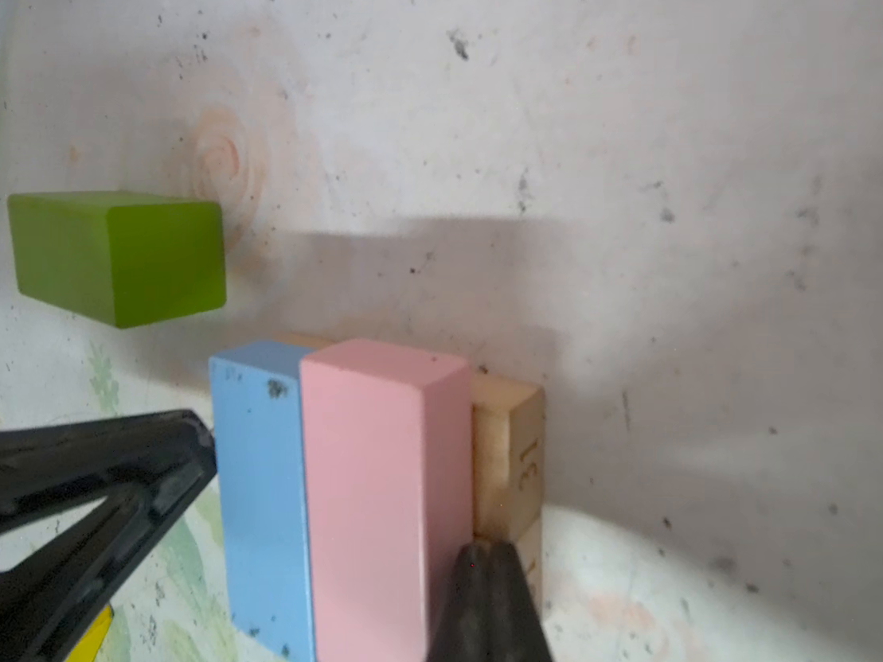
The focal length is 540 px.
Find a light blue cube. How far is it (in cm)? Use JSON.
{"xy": [254, 374], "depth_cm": 10.5}
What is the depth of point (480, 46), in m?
0.103
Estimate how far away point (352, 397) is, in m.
0.092
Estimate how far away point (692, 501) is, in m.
0.094
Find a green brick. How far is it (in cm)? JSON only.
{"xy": [115, 255], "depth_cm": 13.0}
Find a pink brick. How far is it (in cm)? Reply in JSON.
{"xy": [386, 397], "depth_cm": 8.8}
